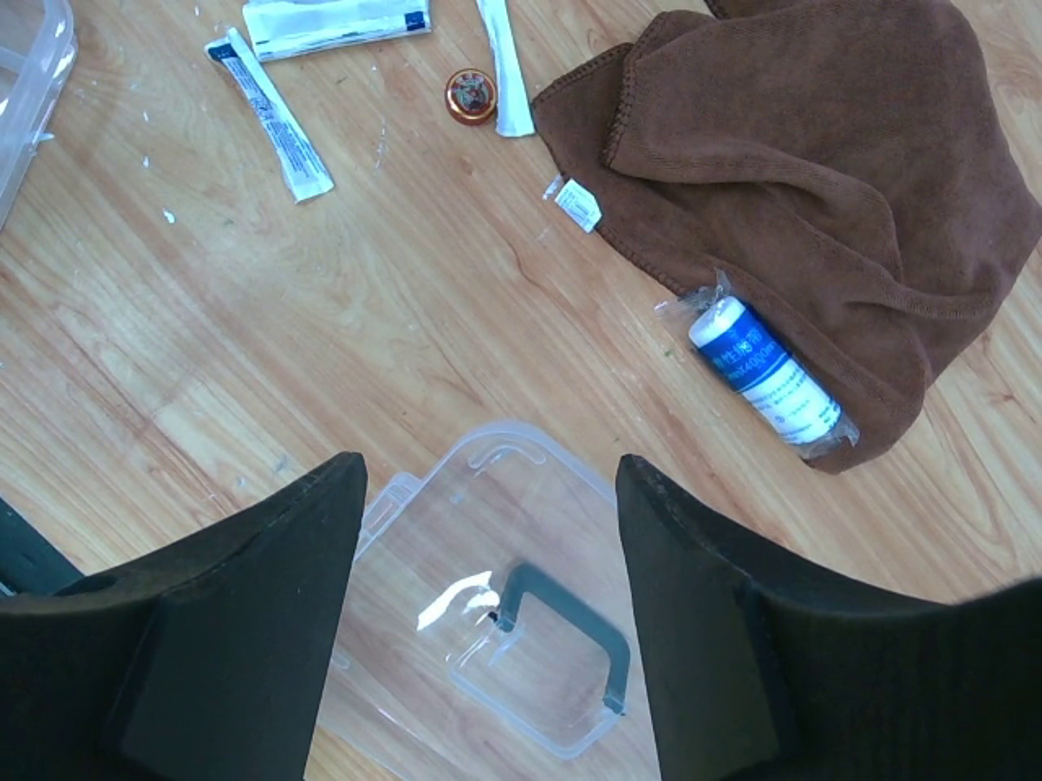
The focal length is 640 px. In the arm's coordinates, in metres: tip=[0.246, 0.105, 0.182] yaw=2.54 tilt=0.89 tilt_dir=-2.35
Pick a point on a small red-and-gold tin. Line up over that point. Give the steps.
Small red-and-gold tin: pixel (472, 96)
Going straight down, the gripper lands at: (429, 426)
Error right in the image ≈ 0.019 m
Error up in the image ≈ 0.163 m
Image right, in the arm's axes = (cos(yaw), sin(yaw)) = (cos(2.54), sin(2.54)) = (-0.824, 0.566)
Image up, in the arm's axes = (-sin(yaw), cos(yaw)) = (-0.566, -0.824)
Move = error right × image right + error up × image up = 0.019 × (-0.824, 0.566) + 0.163 × (-0.566, -0.824) = (-0.108, -0.124) m
Target = tip + move = (0.246, 0.105) + (-0.108, -0.124) = (0.138, -0.019) m
Length of the move = √((-0.108)² + (-0.124)²) = 0.164 m
Lined up to begin with (within 0.02 m)? 0.164 ≥ 0.02, so no
